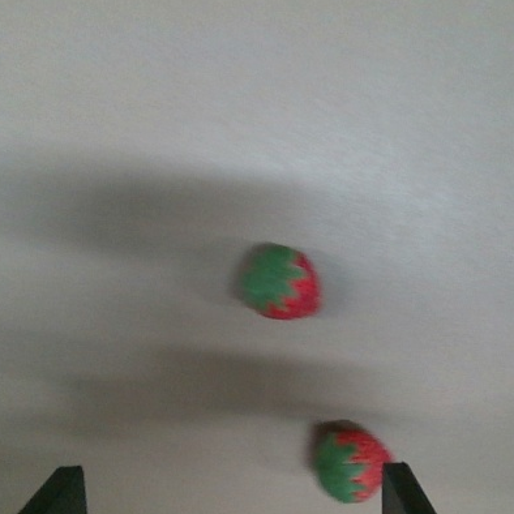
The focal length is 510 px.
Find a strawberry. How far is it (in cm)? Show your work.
Position in the image: (281, 285)
Edge pixels: (241, 281), (318, 281)
Size in the image = 318 − 241 = 77 px
Actual size ≈ 3.2 cm
Depth = focal length × actual size ÷ size in the image = 510 × 3.2 ÷ 77 = 21.2 cm
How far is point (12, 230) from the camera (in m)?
0.220
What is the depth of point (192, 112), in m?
0.213
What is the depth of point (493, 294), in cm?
23.0
